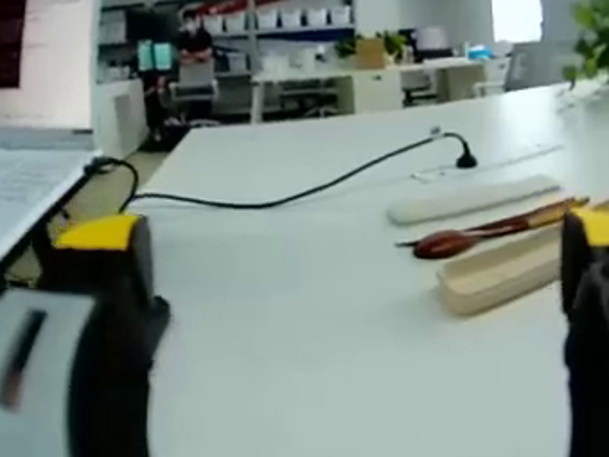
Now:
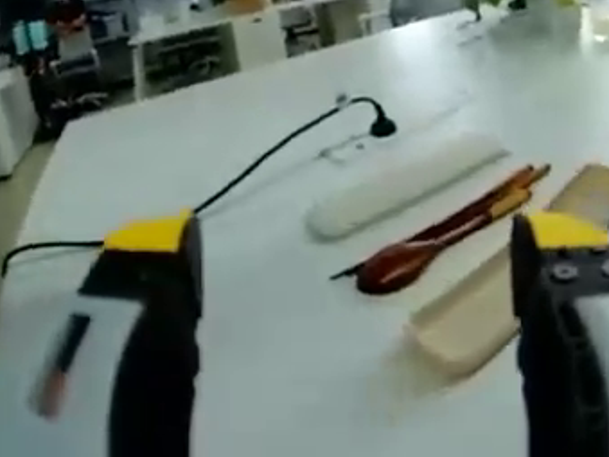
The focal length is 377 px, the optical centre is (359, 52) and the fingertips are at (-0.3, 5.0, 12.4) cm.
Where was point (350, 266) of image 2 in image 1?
[411, 241]
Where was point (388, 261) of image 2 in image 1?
[441, 240]
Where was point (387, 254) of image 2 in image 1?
[440, 236]
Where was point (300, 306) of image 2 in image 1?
[365, 261]
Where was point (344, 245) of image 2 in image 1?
[411, 229]
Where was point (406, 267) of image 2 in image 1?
[451, 244]
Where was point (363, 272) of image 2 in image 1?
[420, 245]
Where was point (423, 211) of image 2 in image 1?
[479, 217]
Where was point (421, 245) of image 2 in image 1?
[468, 234]
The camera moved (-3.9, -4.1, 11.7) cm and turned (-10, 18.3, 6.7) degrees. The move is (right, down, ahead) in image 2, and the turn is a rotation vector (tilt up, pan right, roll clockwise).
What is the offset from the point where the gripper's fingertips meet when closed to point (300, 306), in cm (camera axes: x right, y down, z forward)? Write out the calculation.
Same point in image 1: (365, 261)
Lens distortion: too large to triangulate
Depth by eye: about 23.0 cm
Right of the camera: about -4.3 cm
Down from the camera: about 18.7 cm
Offset = (right, down, depth) - fingertips = (-4.3, 18.7, 23.0) - (-0.3, 5.0, 12.4) = (-4.0, 13.7, 10.6) cm
Between the fingers? no
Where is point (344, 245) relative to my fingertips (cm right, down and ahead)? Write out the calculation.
Same point in image 1: (411, 229)
Lens distortion: noticeable, but triangulation still works here
Without the rotation = (411, 229) rotated by (10, -18.3, -6.7) degrees = (306, 154)
Disparity in y = 154 - 245 = -91 px
Pixels from centre = 154 - 52 = 102 px
Depth = (focal length * move down - pixels from centre * move ahead) / disparity = (377 * (-4.1) - 102 * 11.7) / (-91) = (-1545.7 - 1193.4) / (-91) = -2739.1 / (-91) = 30.1 cm
Right of the camera: about -1.4 cm
Down from the camera: about 17.0 cm
Offset = (right, down, depth) - fingertips = (-1.4, 17.0, 30.1) - (-0.3, 5.0, 12.4) = (-1.1, 12.0, 17.7) cm
Between the fingers? no
